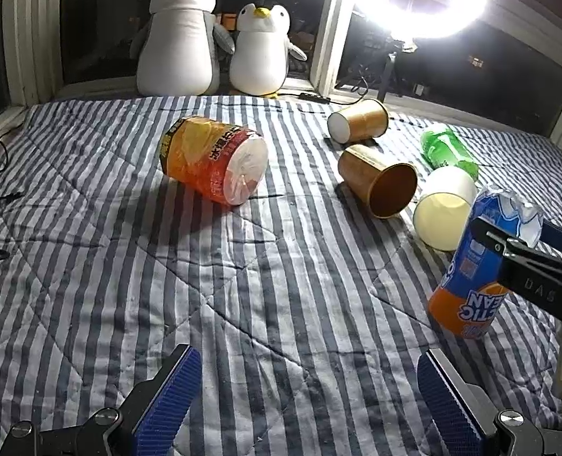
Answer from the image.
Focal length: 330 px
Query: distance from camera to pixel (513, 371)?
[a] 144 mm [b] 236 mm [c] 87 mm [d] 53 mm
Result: b
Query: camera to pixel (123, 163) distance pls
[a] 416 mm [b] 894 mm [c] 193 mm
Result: a
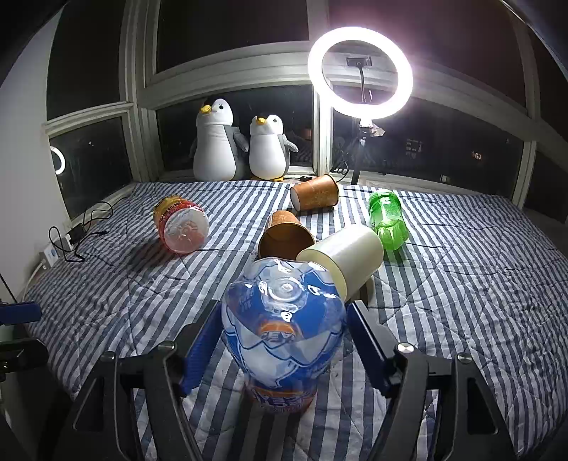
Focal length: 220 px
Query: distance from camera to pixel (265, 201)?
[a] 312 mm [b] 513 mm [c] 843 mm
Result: b
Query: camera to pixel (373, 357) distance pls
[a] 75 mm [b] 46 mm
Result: a
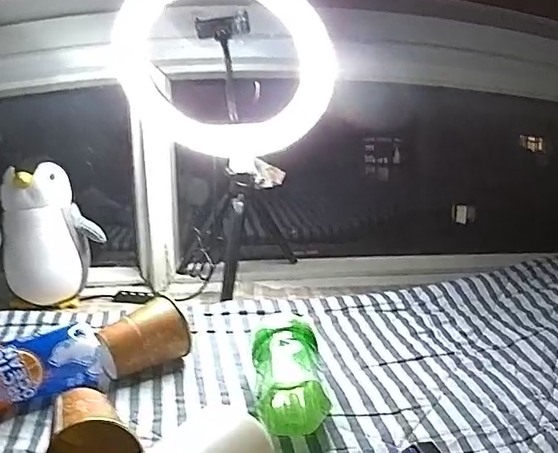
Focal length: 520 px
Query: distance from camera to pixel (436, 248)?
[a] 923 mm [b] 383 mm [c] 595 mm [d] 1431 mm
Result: a
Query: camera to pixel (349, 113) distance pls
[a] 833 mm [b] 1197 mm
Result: a
